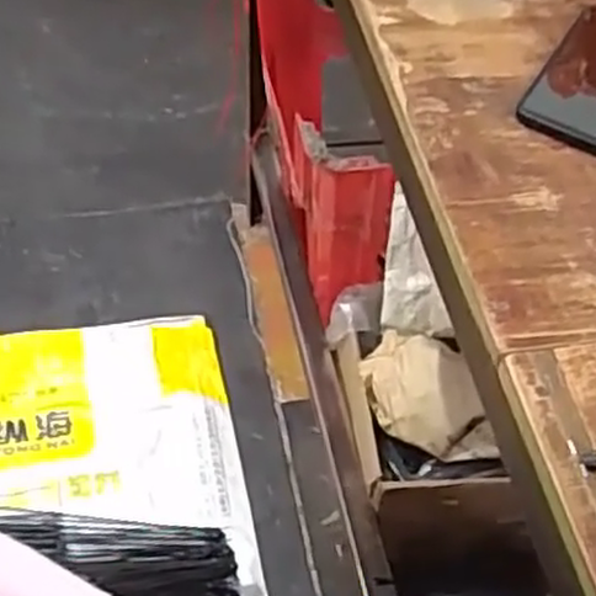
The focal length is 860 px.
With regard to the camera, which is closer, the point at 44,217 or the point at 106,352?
the point at 106,352

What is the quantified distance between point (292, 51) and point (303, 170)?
0.276m

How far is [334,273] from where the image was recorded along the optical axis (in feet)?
4.035

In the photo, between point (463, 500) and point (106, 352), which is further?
point (106, 352)

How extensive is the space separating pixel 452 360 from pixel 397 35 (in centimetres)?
44.9

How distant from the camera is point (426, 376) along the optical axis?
99.0 cm

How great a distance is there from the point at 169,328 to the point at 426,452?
1.659 feet

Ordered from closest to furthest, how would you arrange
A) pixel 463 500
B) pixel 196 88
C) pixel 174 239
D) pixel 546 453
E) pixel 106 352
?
pixel 546 453 < pixel 463 500 < pixel 106 352 < pixel 174 239 < pixel 196 88

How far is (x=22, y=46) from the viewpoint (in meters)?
1.767

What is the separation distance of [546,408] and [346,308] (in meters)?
0.673

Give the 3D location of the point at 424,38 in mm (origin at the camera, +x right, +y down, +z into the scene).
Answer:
(93, -184, 637)

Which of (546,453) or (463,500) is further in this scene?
(463,500)

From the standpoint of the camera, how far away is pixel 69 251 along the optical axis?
1.444 meters

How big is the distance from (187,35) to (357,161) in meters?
1.025

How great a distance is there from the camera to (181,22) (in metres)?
1.837

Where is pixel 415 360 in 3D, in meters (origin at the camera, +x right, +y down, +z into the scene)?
(0.141, 0.075, 1.008)

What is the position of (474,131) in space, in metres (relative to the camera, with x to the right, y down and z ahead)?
(0.119, -0.110, 0.581)

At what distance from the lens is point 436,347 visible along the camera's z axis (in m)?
1.001

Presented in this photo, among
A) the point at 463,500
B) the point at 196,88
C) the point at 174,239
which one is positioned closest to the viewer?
the point at 463,500

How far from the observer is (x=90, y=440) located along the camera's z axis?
3.986 feet

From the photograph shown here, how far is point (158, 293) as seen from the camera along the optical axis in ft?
4.673

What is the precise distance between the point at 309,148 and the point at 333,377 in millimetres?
357

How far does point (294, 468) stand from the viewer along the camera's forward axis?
4.049 feet
